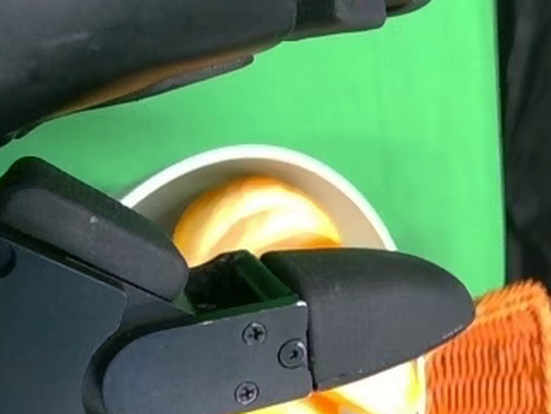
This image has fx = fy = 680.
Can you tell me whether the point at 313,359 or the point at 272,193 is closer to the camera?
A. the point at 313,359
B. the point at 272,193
A

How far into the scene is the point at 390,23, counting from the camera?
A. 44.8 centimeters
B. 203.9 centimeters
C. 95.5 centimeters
A

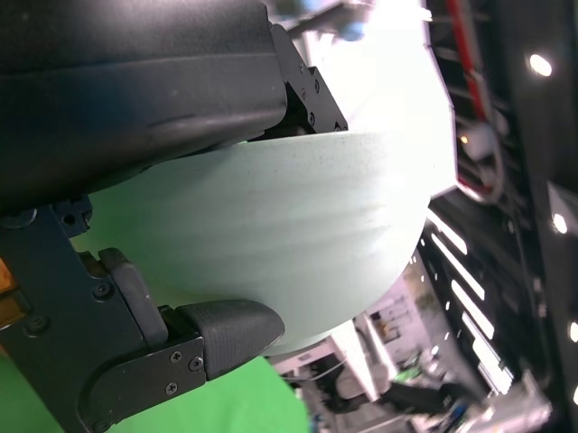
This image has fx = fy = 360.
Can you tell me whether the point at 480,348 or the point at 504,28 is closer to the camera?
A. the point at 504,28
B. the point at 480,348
A

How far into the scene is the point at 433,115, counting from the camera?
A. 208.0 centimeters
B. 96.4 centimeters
A

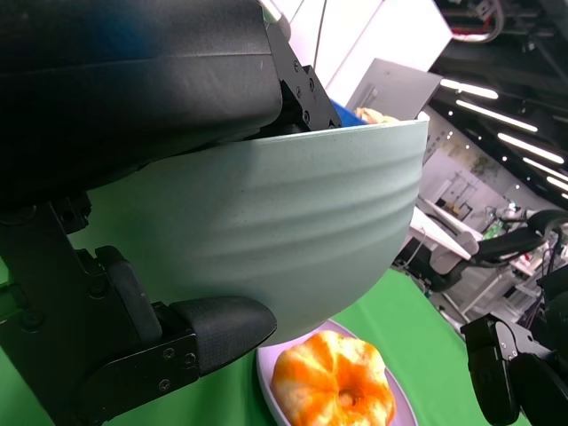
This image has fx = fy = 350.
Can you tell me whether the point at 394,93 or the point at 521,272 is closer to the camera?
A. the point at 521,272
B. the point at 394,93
B

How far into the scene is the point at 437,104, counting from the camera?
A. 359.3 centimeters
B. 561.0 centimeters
B

